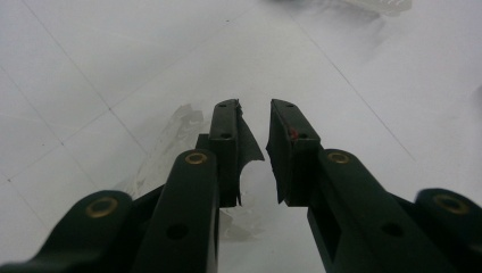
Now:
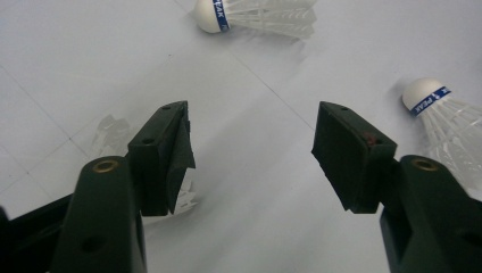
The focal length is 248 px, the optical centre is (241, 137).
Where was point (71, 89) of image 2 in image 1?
[112, 50]
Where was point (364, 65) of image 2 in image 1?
[452, 55]
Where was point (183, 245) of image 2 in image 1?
[230, 242]
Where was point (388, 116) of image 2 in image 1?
[473, 119]
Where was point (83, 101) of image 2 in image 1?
[126, 66]
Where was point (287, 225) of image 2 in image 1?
hidden
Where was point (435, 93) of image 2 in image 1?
out of view
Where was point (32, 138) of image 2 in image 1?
[68, 104]
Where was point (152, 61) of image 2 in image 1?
[207, 27]
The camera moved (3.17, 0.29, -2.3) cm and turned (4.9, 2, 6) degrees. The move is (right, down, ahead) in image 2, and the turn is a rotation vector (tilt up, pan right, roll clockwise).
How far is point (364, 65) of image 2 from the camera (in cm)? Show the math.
Same point in image 1: (452, 55)
Lens distortion: small
Without the rotation = (452, 55) rotated by (-4.9, -2, -6) degrees = (424, 60)
Shift in x = 424 − 364 = 60 px
Pixels from centre = 424 − 241 = 183 px
Depth = (focal length × move right − pixels from centre × move ahead) / shift = (248 × 3.17 − 183 × (-2.3)) / 60 = (786.16 − (-420.9)) / 60 = 1207.06 / 60 = 20.1 cm
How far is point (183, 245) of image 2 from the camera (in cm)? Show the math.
Same point in image 1: (230, 242)
Lens distortion: small
Without the rotation = (230, 242) rotated by (-4.9, -2, -6) degrees = (233, 269)
Shift in x = 233 − 183 = 50 px
Pixels from centre = 233 − 241 = -8 px
Depth = (focal length × move right − pixels from centre × move ahead) / shift = (248 × 3.17 − (-8) × (-2.3)) / 50 = (786.16 − 18.4) / 50 = 767.76 / 50 = 15.4 cm
